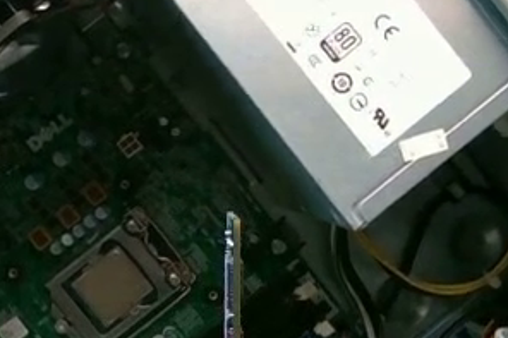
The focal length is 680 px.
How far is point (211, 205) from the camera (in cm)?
36.0
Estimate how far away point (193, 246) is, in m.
0.360
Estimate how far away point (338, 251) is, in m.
0.353
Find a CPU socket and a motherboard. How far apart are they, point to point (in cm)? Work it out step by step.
CPU socket: pixel (133, 275), depth ≈ 35.3 cm
Motherboard: pixel (4, 309), depth ≈ 35.7 cm
Gap in the image plane ≈ 7.1 cm
Depth gap = 35.7 - 35.3 = 0.4 cm
Distance = √(gap in the image plane² + depth gap²) = √(7.1² + 0.4²) = 7.1 cm
